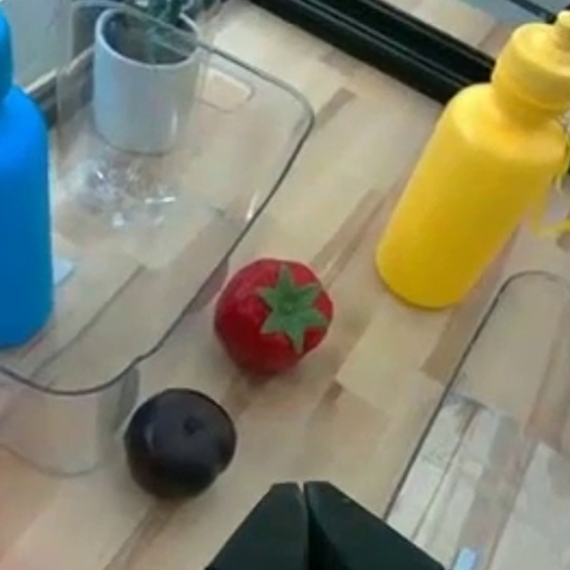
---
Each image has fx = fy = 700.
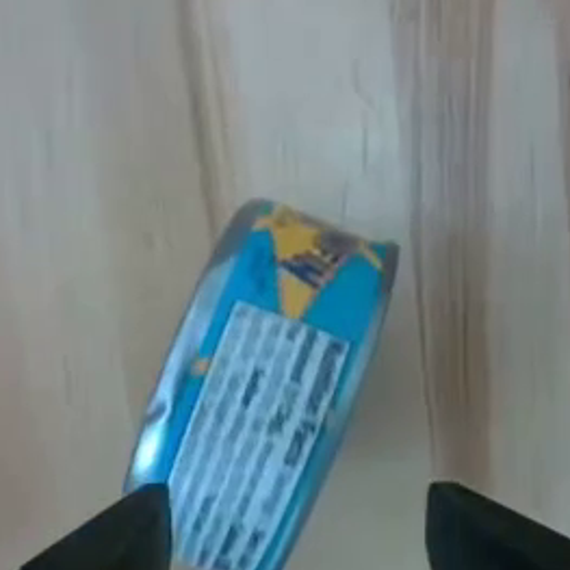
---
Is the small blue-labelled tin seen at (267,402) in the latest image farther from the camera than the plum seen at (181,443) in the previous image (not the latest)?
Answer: no
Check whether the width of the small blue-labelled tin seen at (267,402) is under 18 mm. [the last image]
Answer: no
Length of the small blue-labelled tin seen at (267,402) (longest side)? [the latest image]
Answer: around 70 mm
